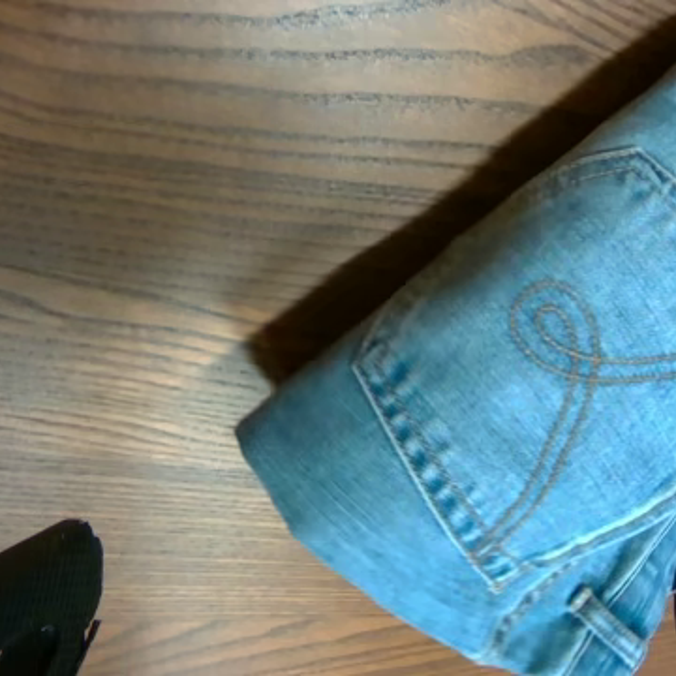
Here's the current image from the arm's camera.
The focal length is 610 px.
Give the straight-line distance between the jeans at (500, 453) and the tool tip. Answer in metres. Answer: approximately 0.103 metres
